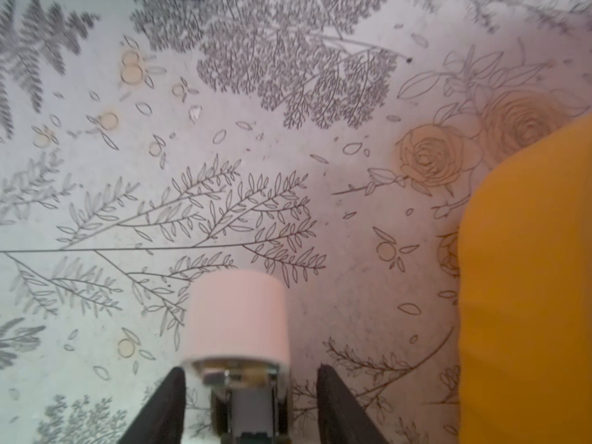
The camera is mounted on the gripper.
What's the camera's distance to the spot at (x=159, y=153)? Approx. 4.7in.
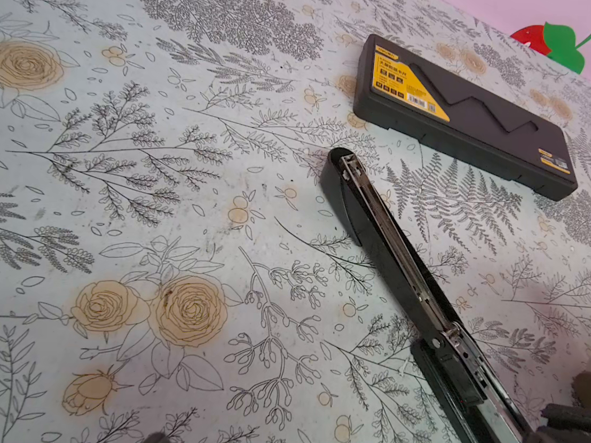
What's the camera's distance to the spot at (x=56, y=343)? Approx. 7.4in.
